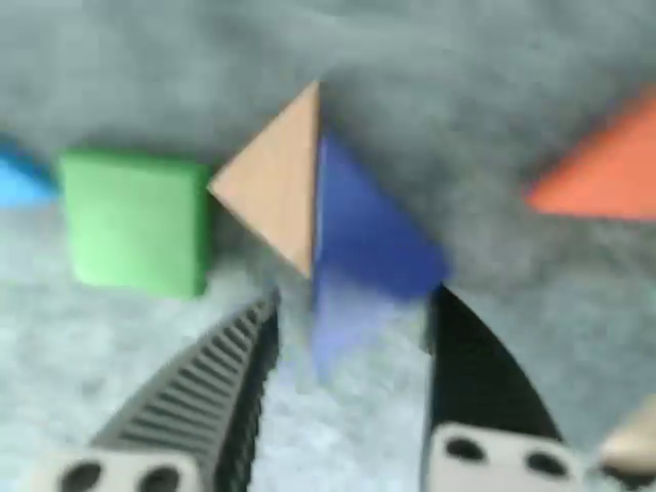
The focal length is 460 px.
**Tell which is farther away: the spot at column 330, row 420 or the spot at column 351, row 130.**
spot at column 330, row 420

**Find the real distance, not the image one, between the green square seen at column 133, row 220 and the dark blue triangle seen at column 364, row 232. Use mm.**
55

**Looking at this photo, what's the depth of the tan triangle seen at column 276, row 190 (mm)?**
109

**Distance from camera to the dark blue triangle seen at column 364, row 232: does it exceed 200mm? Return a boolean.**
false

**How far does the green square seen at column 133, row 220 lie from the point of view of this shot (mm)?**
112

